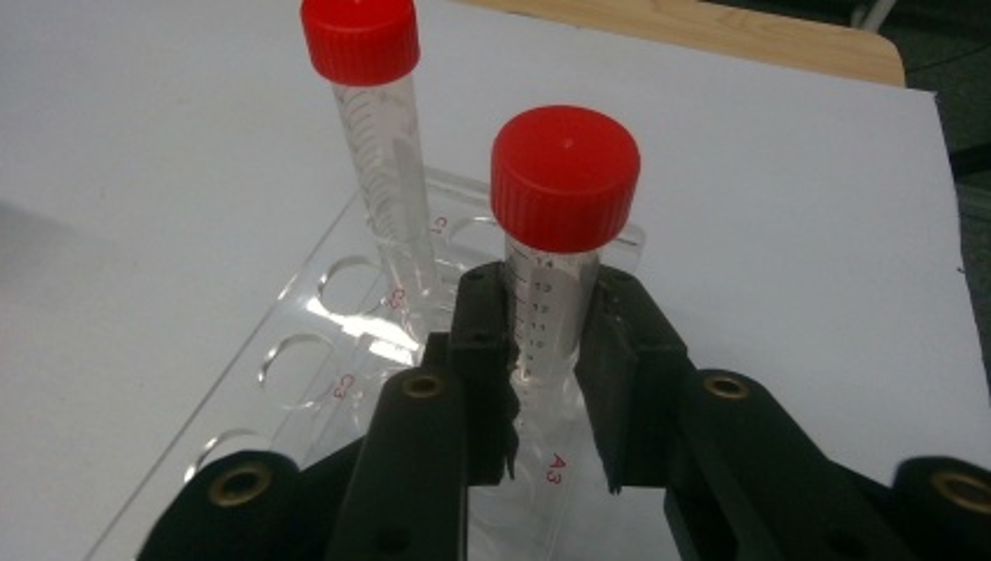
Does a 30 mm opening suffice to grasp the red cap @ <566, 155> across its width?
Yes.
